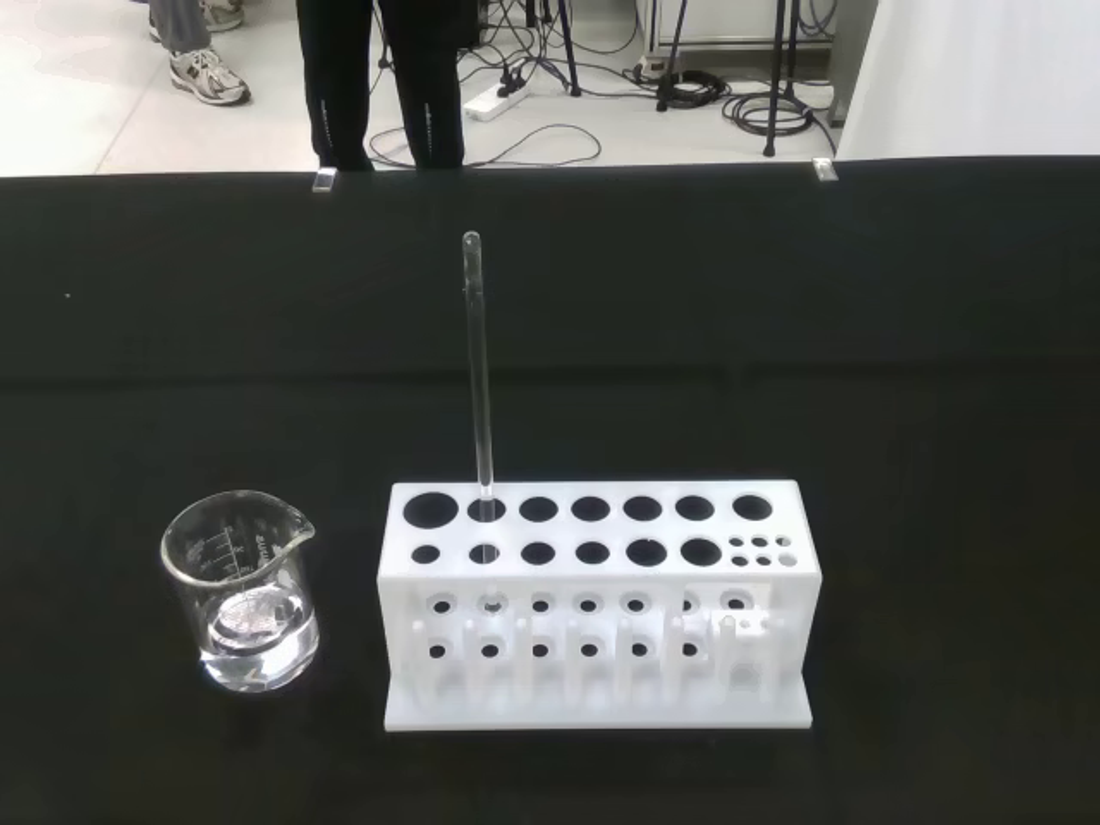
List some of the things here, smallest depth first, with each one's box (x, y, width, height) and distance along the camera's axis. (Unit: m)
1. glass stirring rod: [462, 232, 35, 332], 0.485 m
2. glass beaker: [162, 492, 158, 201], 0.590 m
3. white power strip: [462, 82, 69, 40], 2.831 m
4. coiled black cable: [722, 86, 115, 70], 2.845 m
5. black tripod: [657, 0, 144, 158], 2.901 m

